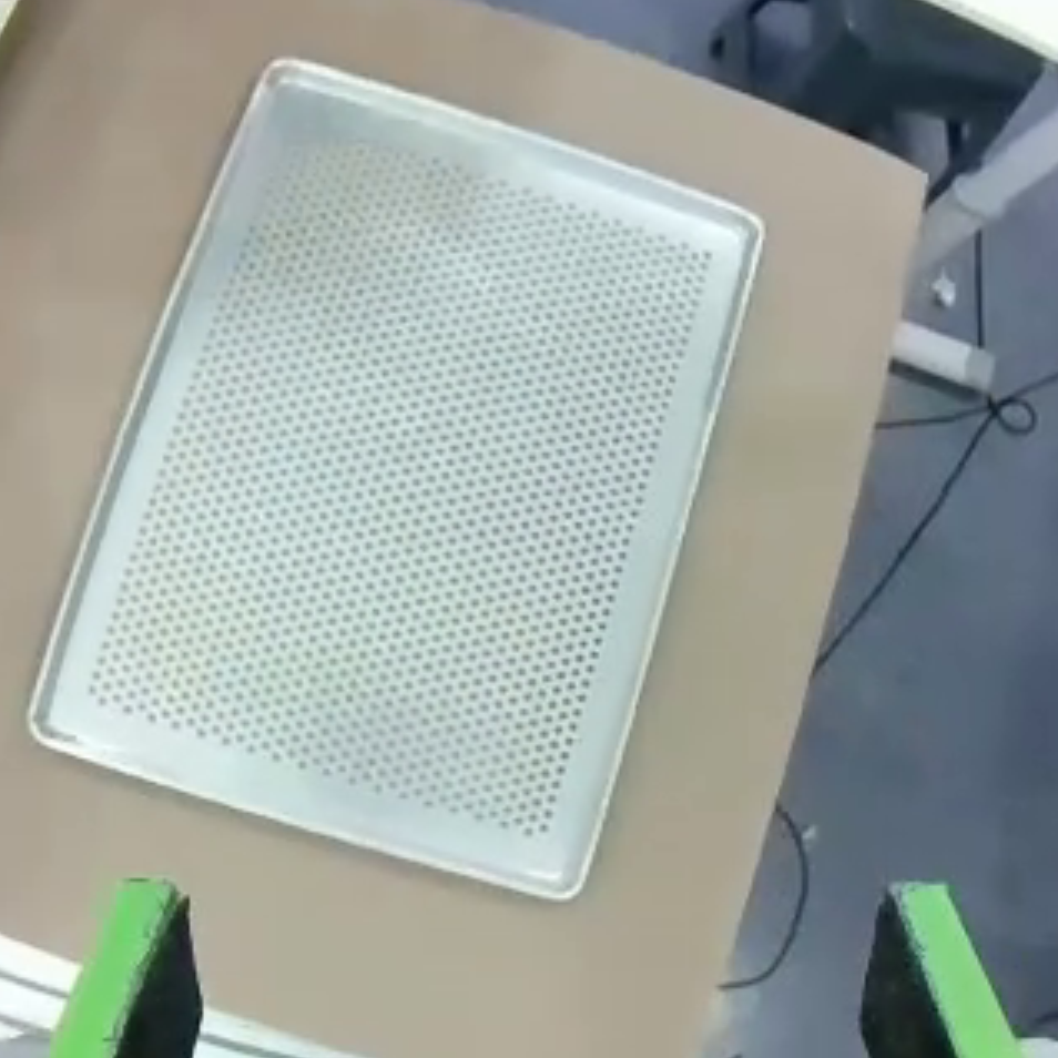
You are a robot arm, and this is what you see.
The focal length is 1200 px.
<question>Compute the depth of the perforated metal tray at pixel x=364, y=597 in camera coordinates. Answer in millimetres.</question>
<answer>635 mm</answer>
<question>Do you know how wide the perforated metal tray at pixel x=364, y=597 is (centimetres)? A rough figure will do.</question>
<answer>31 cm</answer>
